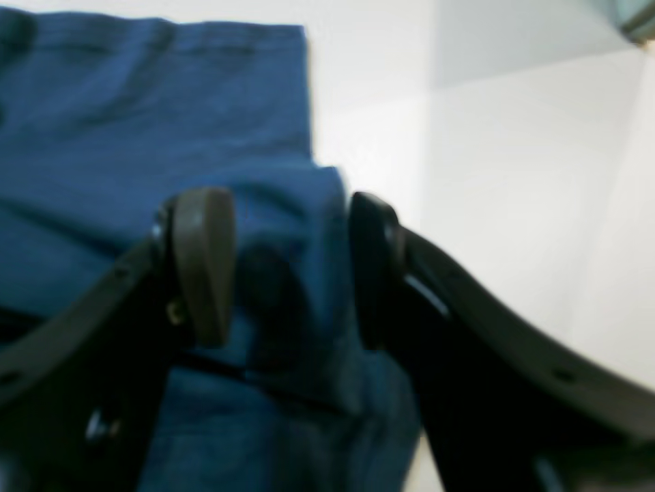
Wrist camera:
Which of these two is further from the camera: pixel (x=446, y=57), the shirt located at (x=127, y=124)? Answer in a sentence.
Of the pair pixel (x=446, y=57) and the shirt located at (x=127, y=124), the one farther out is pixel (x=446, y=57).
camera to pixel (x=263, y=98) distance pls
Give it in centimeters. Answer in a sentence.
Pixel (x=263, y=98) has a depth from the camera of 18.4 centimetres.
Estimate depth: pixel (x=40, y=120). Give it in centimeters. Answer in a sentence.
The camera sees pixel (x=40, y=120) at a depth of 14.2 centimetres.
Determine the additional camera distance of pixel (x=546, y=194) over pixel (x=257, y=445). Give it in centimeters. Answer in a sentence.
From the camera, pixel (x=546, y=194) is more distant than pixel (x=257, y=445) by 8.4 centimetres.
